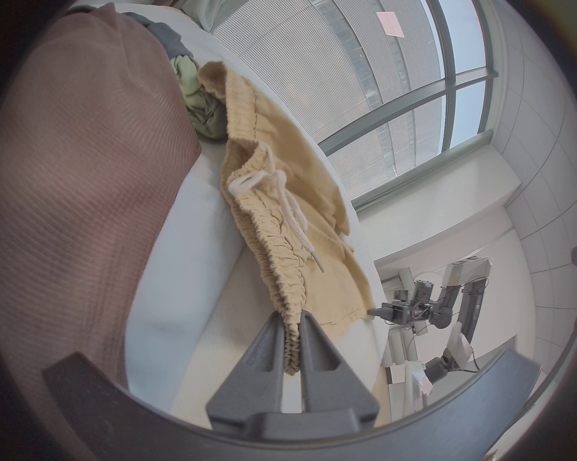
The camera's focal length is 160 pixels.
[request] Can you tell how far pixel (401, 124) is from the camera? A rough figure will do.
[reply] 113 cm
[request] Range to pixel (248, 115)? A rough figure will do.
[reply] 12 cm
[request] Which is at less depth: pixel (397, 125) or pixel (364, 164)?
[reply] Pixel (397, 125)
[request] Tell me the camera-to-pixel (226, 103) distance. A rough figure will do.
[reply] 11 cm
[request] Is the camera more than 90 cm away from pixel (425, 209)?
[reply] Yep
